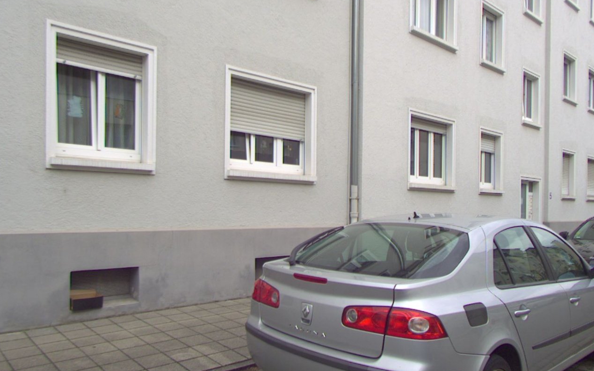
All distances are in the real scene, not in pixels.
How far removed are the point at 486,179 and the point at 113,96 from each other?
31.5 feet

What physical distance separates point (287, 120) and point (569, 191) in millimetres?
12435

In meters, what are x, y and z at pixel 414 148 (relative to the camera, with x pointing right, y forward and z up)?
(2.49, 10.00, 0.76)

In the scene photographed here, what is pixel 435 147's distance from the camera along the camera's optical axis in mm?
10909

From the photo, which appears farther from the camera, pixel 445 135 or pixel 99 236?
pixel 445 135

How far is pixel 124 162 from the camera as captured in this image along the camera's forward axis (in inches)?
225

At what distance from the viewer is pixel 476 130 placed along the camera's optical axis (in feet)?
37.3

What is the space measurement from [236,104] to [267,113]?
61cm

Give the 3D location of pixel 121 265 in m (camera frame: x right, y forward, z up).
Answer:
(-2.15, 5.60, -0.94)

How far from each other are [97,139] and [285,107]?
3.13 m

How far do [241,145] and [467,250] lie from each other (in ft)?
16.6

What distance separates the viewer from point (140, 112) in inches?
243

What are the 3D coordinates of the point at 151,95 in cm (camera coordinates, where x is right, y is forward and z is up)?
(-190, 607, 113)

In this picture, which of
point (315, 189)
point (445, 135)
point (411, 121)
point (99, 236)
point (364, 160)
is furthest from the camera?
point (445, 135)

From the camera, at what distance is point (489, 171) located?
12533 millimetres

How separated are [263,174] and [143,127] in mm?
1923

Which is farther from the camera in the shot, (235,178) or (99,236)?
(235,178)

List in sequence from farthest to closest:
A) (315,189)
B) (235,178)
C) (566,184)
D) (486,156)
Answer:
(566,184), (486,156), (315,189), (235,178)

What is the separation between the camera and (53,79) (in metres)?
5.28

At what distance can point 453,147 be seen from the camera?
35.1 ft

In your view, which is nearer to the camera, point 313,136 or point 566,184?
point 313,136

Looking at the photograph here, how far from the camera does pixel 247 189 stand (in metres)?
7.04

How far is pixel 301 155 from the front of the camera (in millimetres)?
8103
